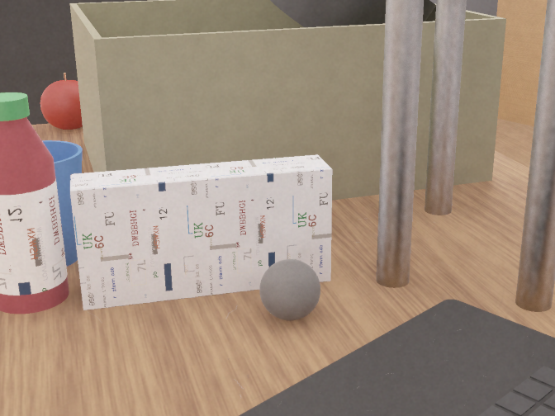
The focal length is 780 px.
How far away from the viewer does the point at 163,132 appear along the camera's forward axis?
703 millimetres

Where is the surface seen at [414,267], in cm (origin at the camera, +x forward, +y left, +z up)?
(62.8, -11.0, -4.8)

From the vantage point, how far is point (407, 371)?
0.464 m

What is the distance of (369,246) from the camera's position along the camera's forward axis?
670 mm

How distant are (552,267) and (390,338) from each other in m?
0.136

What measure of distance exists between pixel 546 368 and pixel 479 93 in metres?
0.393

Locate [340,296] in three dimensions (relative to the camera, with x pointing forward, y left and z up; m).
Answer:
(0.582, -0.047, -0.066)

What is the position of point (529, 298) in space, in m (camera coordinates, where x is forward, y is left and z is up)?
(0.553, -0.180, -0.065)

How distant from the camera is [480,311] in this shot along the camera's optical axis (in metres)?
0.532

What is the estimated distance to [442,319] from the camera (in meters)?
0.522

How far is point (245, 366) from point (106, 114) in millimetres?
292

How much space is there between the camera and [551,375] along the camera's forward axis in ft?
1.495

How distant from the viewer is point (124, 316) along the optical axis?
0.559 metres

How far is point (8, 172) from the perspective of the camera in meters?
0.528

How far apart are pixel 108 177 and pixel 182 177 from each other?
0.173 feet

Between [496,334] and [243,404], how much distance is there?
172 mm

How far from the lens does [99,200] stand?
1.778ft
